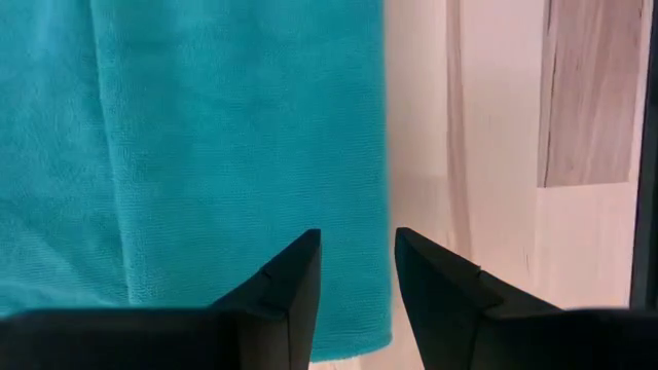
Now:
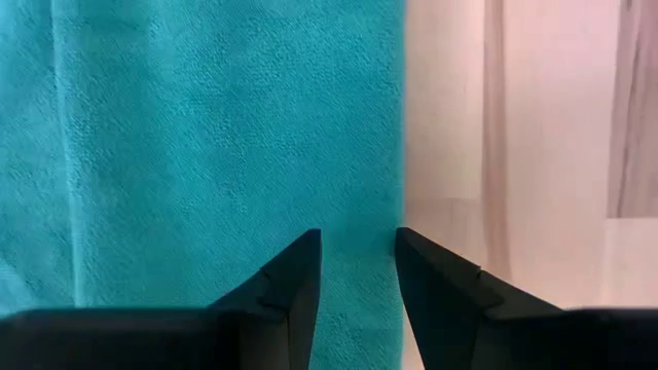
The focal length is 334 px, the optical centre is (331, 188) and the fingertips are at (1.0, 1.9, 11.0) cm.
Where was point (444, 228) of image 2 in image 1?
[420, 202]
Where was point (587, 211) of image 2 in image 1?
[523, 183]
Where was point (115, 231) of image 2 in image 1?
[154, 221]
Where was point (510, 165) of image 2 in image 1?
[468, 149]
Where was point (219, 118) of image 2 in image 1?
[238, 123]
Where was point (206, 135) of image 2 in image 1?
[227, 136]
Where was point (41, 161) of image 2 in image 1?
[80, 160]
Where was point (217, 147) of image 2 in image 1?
[236, 147]
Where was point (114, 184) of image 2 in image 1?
[153, 180]
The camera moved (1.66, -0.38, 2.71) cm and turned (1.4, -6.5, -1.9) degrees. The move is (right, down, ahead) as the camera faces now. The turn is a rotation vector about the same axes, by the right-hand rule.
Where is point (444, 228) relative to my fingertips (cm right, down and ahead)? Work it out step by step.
Same point in image 1: (420, 202)
Lens distortion: small
Corrected for the turn = (420, 202) rotated by (-1.4, 6.5, 1.9) degrees = (462, 215)
Shift in x = 462 - 444 = 18 px
Pixels from centre = 462 - 331 = 131 px
Depth = (focal length * move right - pixels from centre * move ahead) / shift = (334 * 1.66 - 131 * 2.71) / 18 = (554.44 - 355.01) / 18 = 199.43 / 18 = 11.1 cm
Right of the camera = (x - centre x) * depth / focal length = (444 - 331) * 11.1 / 334 = 3.8 cm
Down from the camera = (y - centre y) * depth / focal length = (228 - 188) * 11.1 / 334 = 1.3 cm
From the fingertips = (right, down, depth) - fingertips = (3.8, 1.3, 11.1) - (1.0, 1.9, 11.0) = (2.8, -0.6, 0.1) cm
Between the fingers? maybe
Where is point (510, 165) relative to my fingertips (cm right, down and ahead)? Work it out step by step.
Same point in image 1: (468, 149)
Lens distortion: small
Corrected for the turn = (468, 149) rotated by (-1.4, 6.5, 1.9) degrees = (515, 161)
Shift in x = 515 - 510 = 5 px, too small to triangulate
Estimated depth ~ 11.7 cm
Right of the camera = (x - centre x) * depth / focal length = (510 - 331) * 11.7 / 334 = 6.3 cm
Down from the camera = (y - centre y) * depth / focal length = (165 - 188) * 11.7 / 334 = -0.8 cm
From the fingertips = (right, down, depth) - fingertips = (6.3, -0.8, 11.7) - (1.0, 1.9, 11.0) = (5.3, -2.7, 0.7) cm
Between the fingers? no
